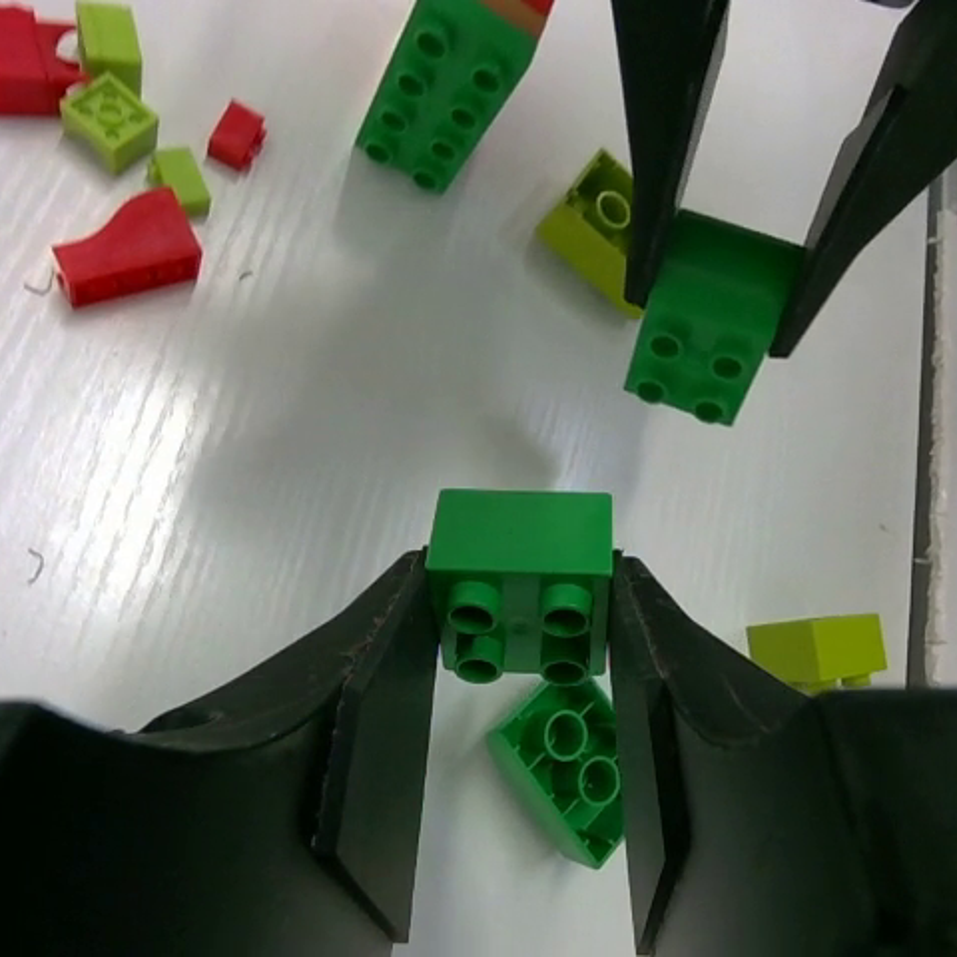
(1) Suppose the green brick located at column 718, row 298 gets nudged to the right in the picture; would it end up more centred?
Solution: No.
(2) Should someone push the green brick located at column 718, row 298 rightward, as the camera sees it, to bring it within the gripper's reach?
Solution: No.
